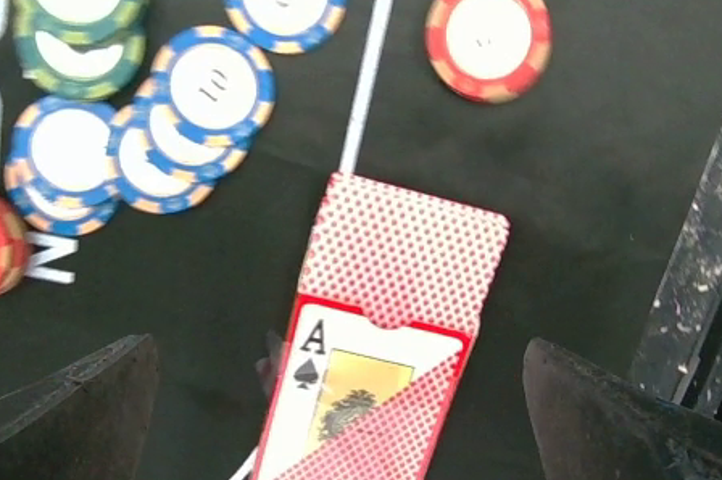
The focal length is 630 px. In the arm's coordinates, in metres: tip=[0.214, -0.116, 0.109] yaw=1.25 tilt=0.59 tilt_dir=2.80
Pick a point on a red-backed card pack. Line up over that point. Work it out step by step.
Red-backed card pack: at (384, 353)
Where the gripper would land: (338, 269)
Gap right in the picture ≈ 0.016 m
Gap up in the picture ≈ -0.030 m
Picture right, in the arm's axes = (cos(yaw), sin(yaw)) = (cos(1.25), sin(1.25)) = (0.315, 0.949)
Picture up, in the arm's axes = (-sin(yaw), cos(yaw)) = (-0.949, 0.315)
Move = gap right × picture right + gap up × picture up = 0.016 × (0.315, 0.949) + (-0.030) × (-0.949, 0.315) = (0.034, 0.006) m
Target = tip + move = (0.214, -0.116) + (0.034, 0.006) = (0.248, -0.110) m
Distance to move = √(0.034² + 0.006²) = 0.035 m
Already lined up (within 0.02 m)? 0.035 ≥ 0.02, so no
